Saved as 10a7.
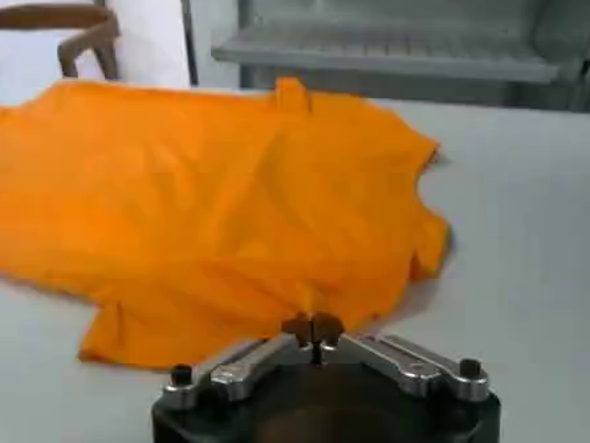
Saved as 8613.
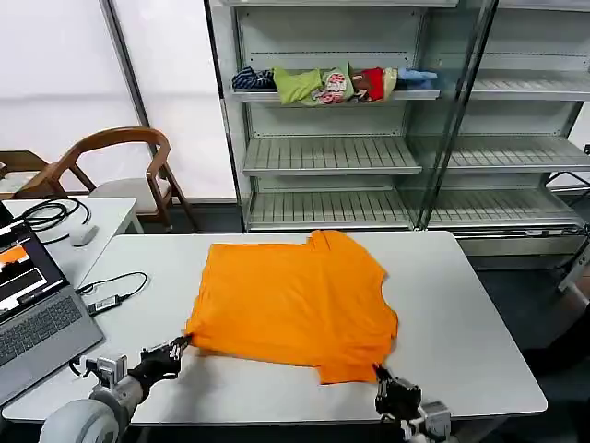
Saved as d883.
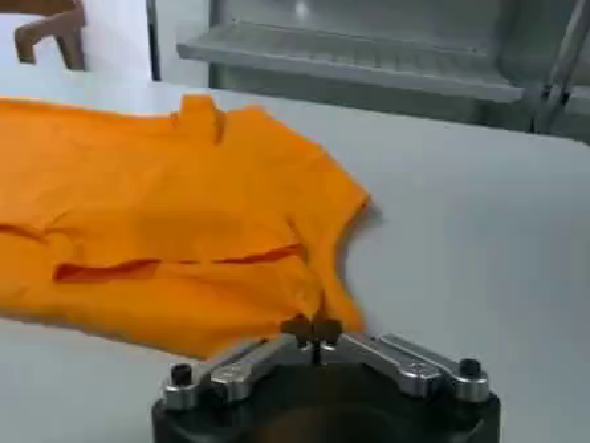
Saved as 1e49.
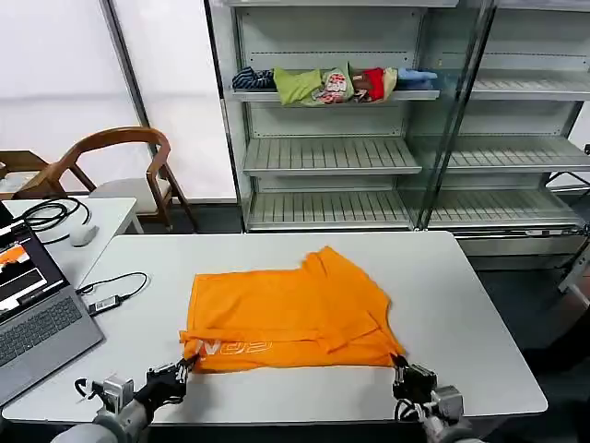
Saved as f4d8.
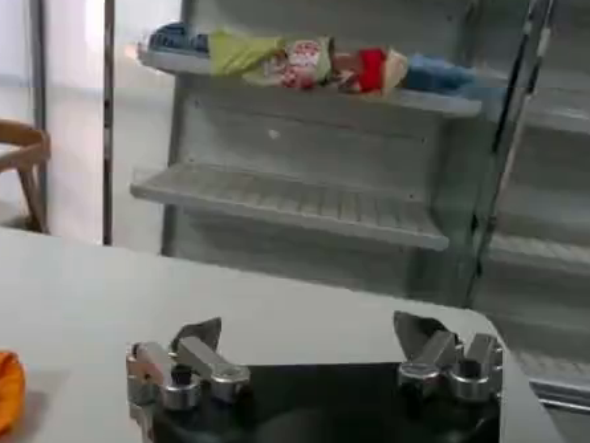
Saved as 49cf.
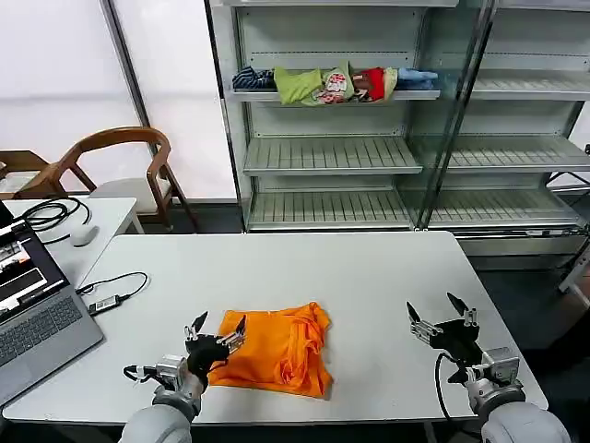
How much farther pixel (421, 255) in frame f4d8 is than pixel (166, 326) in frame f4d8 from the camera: 101.4 centimetres.
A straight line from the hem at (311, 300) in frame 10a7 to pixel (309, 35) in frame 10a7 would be 121.7 centimetres long.
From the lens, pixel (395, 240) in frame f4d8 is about 119.7 centimetres away.
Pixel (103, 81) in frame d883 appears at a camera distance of 64.3 centimetres.
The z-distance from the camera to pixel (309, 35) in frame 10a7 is 133.6 centimetres.
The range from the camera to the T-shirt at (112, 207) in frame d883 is 32.8 centimetres.
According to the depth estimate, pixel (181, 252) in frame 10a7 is 33.1 centimetres from the camera.
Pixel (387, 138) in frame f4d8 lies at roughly 147.5 centimetres from the camera.
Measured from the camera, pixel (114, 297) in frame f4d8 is 54.2 centimetres away.
